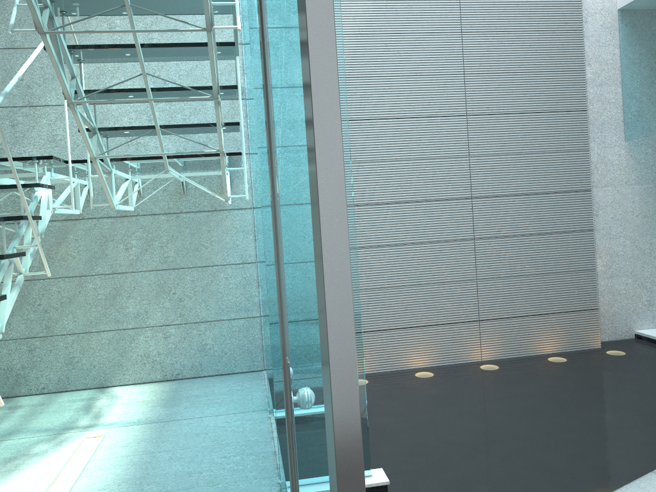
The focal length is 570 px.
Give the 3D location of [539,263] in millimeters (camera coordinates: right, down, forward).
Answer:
(1628, 287, 4366)

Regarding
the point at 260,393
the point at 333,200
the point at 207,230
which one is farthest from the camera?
the point at 207,230

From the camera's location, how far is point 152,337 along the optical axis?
410cm

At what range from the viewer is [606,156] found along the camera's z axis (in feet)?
15.3

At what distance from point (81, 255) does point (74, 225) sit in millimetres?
223

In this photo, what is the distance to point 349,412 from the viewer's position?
562mm

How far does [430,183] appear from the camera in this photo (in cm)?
423

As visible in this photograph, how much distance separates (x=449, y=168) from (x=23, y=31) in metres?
2.96

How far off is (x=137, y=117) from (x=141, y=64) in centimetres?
161

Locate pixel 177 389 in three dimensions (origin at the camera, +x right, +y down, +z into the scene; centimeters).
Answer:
(-104, 112, 391)

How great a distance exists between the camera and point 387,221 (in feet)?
13.7

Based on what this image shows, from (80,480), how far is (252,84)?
6.36 ft

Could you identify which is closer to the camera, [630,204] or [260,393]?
[260,393]

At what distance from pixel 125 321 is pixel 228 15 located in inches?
92.3

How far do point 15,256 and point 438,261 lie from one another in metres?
2.84

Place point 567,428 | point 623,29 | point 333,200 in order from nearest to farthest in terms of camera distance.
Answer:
point 333,200 < point 567,428 < point 623,29

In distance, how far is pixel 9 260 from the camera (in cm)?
252

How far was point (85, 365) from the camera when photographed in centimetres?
403

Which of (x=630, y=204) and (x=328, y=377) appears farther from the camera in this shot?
(x=630, y=204)

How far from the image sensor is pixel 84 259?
403 centimetres

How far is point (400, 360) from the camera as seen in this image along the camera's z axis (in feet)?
13.8

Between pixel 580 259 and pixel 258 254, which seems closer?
pixel 258 254

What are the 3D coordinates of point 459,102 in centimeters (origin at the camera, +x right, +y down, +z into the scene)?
(99, -92, 425)
